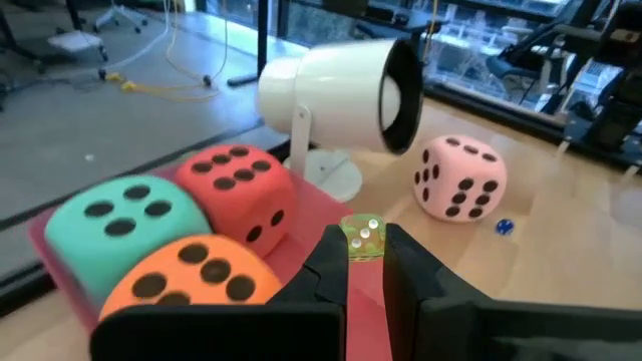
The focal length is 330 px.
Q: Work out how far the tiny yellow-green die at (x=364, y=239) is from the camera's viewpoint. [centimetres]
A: 9.8 cm
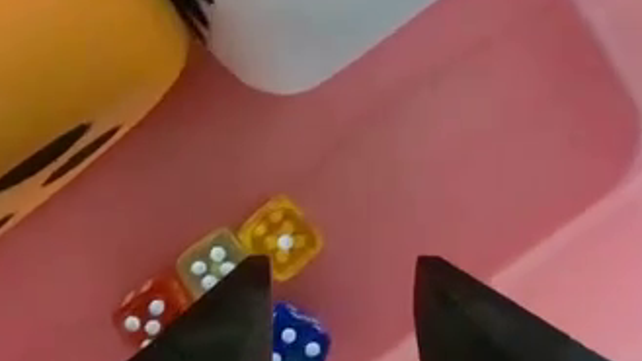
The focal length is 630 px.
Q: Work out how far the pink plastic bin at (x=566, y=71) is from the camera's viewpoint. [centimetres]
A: 15.7 cm
